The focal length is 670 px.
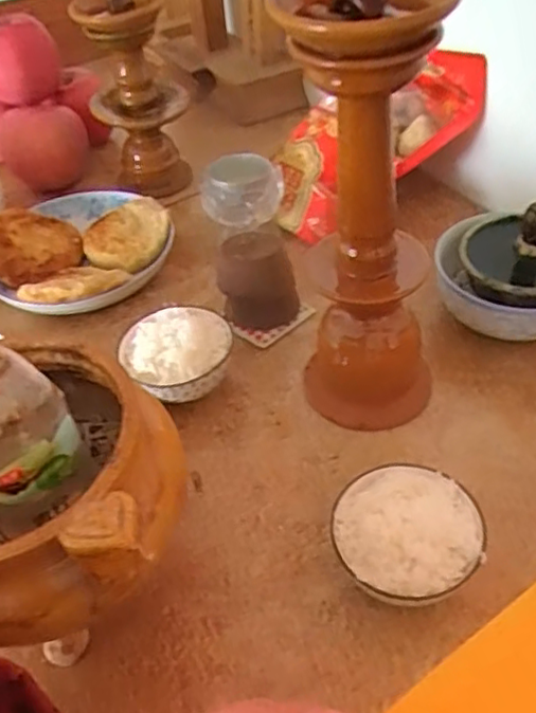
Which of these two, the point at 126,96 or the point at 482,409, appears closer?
the point at 482,409

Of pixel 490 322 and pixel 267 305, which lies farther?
pixel 267 305

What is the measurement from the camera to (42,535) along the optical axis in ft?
0.928

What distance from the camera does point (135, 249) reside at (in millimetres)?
609

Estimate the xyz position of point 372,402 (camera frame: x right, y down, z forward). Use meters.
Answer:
(0.075, 0.033, 0.473)

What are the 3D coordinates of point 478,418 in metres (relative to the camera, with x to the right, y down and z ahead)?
(0.153, 0.045, 0.475)

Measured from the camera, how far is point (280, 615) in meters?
0.383

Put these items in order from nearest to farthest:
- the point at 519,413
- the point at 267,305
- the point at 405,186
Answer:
the point at 519,413
the point at 267,305
the point at 405,186

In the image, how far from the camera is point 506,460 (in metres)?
0.447

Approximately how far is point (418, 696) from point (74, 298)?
0.433m

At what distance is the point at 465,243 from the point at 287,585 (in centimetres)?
29.7

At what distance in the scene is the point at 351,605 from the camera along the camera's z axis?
38.3 cm

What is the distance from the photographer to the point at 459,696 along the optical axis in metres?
0.188

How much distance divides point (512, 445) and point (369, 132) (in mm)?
236

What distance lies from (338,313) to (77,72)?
0.479 meters

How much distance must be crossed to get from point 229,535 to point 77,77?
0.570m

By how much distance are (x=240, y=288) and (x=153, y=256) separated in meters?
0.107

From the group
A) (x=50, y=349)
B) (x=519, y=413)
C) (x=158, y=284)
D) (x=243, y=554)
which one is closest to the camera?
(x=50, y=349)

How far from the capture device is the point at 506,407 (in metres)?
0.477

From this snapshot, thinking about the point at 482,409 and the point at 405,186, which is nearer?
the point at 482,409

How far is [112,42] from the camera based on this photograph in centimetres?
63.3

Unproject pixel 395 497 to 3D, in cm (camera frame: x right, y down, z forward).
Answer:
(7.3, 8.1, 37.5)

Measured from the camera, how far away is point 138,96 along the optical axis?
2.199 feet
